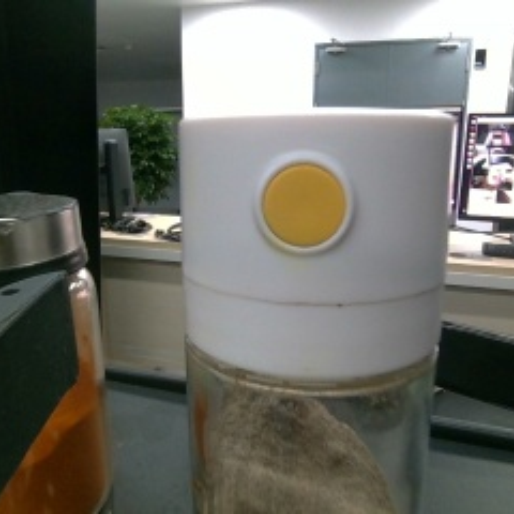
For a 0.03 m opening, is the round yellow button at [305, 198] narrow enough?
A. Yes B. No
A.
